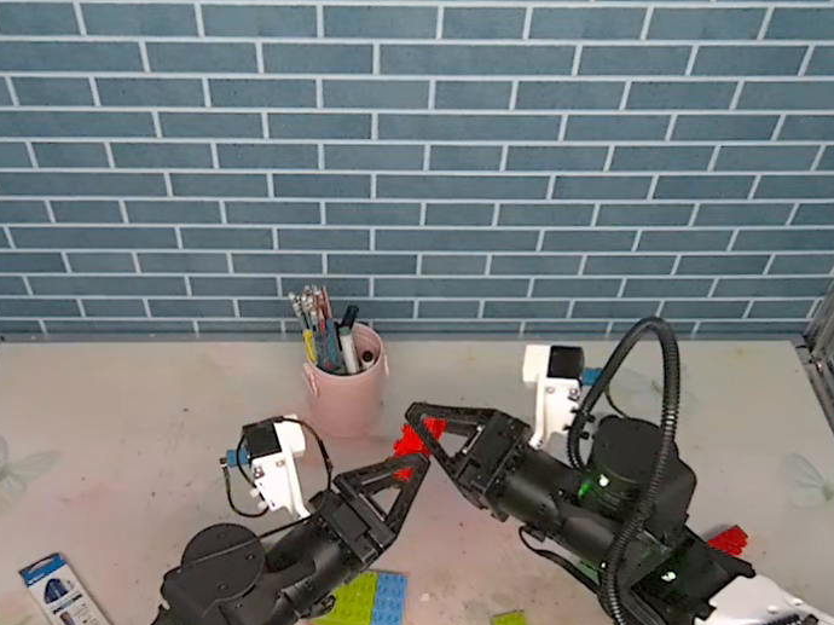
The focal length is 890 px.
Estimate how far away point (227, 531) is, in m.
0.61
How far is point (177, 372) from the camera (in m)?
1.20
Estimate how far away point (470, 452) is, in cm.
68.7
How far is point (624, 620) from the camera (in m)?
0.61
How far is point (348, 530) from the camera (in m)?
0.66
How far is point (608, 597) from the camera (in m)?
0.61
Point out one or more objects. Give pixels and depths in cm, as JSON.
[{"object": "pens in cup", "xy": [326, 341], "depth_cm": 103.6}]
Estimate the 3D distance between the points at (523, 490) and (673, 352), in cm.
17.0
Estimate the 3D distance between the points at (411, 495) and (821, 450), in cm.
66.9
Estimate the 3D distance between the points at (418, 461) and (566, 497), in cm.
11.9
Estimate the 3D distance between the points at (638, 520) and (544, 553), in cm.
11.5
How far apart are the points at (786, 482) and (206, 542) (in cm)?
78.9
